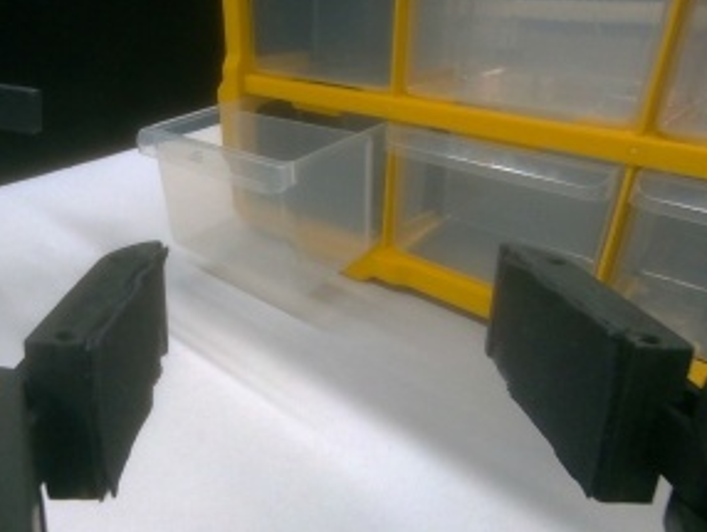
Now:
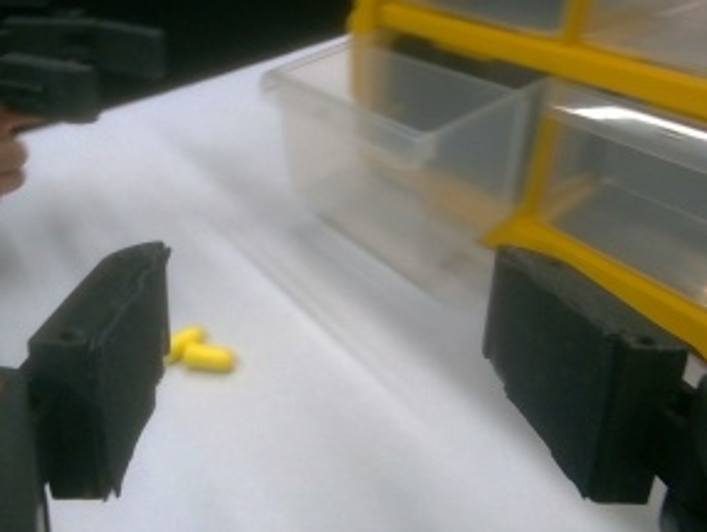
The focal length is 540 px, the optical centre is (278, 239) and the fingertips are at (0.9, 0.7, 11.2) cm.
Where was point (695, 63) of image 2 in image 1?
[498, 103]
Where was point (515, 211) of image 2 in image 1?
[374, 244]
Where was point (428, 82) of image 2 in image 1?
[290, 135]
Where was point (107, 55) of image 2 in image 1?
out of view
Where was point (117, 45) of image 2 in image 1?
out of view
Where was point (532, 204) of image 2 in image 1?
[389, 236]
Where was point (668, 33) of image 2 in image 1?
[476, 87]
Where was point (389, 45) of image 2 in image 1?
[254, 109]
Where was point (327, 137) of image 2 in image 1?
[203, 184]
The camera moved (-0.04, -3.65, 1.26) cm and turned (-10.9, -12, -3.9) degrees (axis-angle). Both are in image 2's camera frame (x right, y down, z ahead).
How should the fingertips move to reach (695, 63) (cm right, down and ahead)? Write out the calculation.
Match in image 1: (498, 103)
Lens distortion: small
Corrected for the turn = (498, 103) rotated by (10.9, 12, 3.9) degrees = (683, -16)
Parallax in y = -16 - 63 = -79 px
Pixels from centre = -16 - 239 = -255 px
Depth = (focal length · move down - pixels from centre · move ahead) / parallax = (540 · (-3.65) - (-255) · 1.26) / (-79) = (-1971 - (-321.3)) / (-79) = -1649.7 / (-79) = 20.9 cm
Right of the camera ≈ 16.4 cm
Down from the camera ≈ -6.9 cm
Offset = (right, down, depth) - fingertips = (16.4, -6.9, 20.9) - (0.9, 0.7, 11.2) = (15.5, -7.6, 9.7) cm
Between the fingers? no
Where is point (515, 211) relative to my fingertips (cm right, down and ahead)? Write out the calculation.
Match in image 1: (374, 244)
Lens distortion: small
Corrected for the turn = (374, 244) rotated by (10.9, 12, 3.9) degrees = (503, 148)
Parallax in y = 148 - 211 = -63 px
Pixels from centre = 148 - 239 = -91 px
Depth = (focal length · move down - pixels from centre · move ahead) / parallax = (540 · (-3.65) - (-91) · 1.26) / (-63) = (-1971 - (-114.66)) / (-63) = -1856.34 / (-63) = 29.5 cm
Right of the camera = (x - centre x) · depth / focal length = (515 - 278) · 29.5 / 540 = 12.9 cm
Down from the camera = (y - centre y) · depth / focal length = (211 - 239) · 29.5 / 540 = -1.5 cm
Offset = (right, down, depth) - fingertips = (12.9, -1.5, 29.5) - (0.9, 0.7, 11.2) = (12.0, -2.2, 18.3) cm
Between the fingers? no
